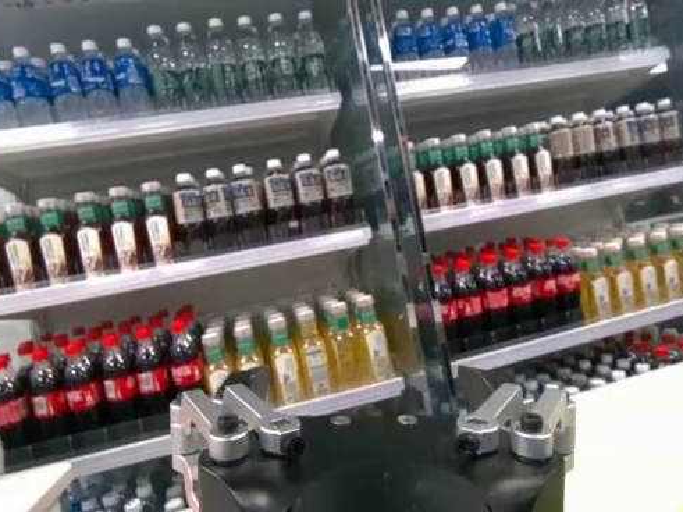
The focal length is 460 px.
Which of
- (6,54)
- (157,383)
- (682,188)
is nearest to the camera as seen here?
(157,383)

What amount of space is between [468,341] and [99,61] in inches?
42.81

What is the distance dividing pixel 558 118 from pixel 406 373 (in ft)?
2.635

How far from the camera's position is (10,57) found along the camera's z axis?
1.141 metres

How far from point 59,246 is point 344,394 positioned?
701 mm

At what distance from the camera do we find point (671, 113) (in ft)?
4.260

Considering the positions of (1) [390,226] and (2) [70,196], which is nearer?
(1) [390,226]

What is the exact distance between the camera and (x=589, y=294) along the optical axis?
1220 millimetres

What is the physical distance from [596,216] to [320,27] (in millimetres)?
1133

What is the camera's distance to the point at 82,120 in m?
1.017

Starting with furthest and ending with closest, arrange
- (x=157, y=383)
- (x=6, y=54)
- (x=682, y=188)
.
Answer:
(x=682, y=188), (x=6, y=54), (x=157, y=383)

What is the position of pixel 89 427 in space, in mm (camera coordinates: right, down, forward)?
(-533, 363, 953)

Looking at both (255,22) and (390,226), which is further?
(255,22)

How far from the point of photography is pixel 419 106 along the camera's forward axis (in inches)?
49.93

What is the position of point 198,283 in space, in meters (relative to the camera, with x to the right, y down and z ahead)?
(-0.406, 0.077, 1.293)

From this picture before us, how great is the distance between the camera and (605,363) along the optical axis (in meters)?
1.295

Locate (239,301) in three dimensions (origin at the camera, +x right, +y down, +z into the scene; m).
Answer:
(-0.294, 0.131, 1.323)

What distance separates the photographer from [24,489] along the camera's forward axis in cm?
65.0

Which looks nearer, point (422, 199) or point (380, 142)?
point (380, 142)

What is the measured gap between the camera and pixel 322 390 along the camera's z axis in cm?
104.7

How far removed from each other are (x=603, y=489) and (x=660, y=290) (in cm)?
108.6

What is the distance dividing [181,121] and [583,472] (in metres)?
1.010

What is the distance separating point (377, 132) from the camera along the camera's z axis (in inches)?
38.89
